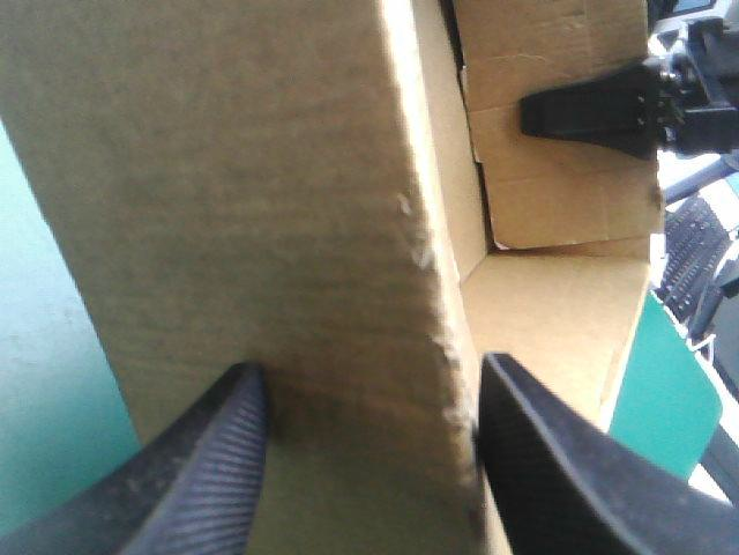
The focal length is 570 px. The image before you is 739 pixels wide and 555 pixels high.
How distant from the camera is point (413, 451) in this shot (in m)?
0.11

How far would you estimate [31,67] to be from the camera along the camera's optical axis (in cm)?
11.8

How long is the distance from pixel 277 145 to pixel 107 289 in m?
0.07

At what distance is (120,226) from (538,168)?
0.29 m

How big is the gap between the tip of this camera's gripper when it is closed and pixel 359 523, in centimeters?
2.6

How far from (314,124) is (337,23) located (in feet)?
0.05

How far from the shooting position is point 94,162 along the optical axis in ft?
0.39

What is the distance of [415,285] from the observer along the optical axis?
93 mm

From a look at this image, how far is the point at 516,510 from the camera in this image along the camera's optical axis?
96mm

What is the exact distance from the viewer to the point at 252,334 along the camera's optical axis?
116 mm

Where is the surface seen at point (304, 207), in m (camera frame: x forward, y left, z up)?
(0.098, 0.010, 0.007)

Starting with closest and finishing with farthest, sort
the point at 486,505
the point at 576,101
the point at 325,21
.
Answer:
the point at 325,21, the point at 486,505, the point at 576,101

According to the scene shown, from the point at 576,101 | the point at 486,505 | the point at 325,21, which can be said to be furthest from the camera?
the point at 576,101

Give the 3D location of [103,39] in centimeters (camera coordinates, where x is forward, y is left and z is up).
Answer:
(10.6, 4.8, 3.8)

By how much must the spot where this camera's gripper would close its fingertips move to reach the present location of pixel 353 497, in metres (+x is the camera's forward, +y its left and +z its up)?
(-0.001, 0.004, -0.020)

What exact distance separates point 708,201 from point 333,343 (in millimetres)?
1226

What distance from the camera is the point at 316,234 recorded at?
9.8cm

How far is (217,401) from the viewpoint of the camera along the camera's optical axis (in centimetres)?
9.7

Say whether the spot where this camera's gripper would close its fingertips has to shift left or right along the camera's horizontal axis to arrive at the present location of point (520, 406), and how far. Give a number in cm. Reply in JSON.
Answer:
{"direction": "right", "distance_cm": 2.4}

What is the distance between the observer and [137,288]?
0.422 feet

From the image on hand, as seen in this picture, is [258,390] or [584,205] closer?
[258,390]

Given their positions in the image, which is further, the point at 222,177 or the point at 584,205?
the point at 584,205

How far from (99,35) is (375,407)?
85 millimetres

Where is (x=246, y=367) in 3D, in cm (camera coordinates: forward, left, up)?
(11.1, 2.3, -2.3)

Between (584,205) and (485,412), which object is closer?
(485,412)

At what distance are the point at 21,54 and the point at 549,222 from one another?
315 mm

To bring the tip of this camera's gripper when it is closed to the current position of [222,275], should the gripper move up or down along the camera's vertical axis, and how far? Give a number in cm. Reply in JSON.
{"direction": "up", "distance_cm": 2.6}
